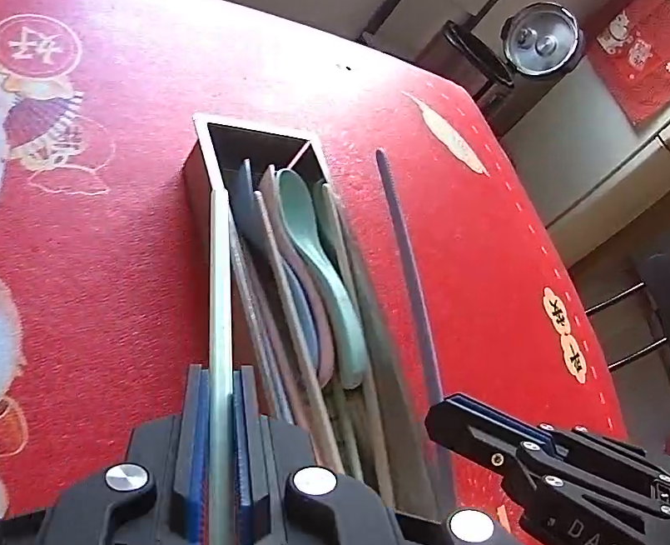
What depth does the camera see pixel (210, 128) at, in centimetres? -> 31.0 centimetres
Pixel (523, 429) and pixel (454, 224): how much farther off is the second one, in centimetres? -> 30.1 centimetres
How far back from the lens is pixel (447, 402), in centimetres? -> 20.9 centimetres
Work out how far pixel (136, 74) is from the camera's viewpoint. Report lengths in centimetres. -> 34.9 centimetres
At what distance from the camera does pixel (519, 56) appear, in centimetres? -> 143.2 centimetres
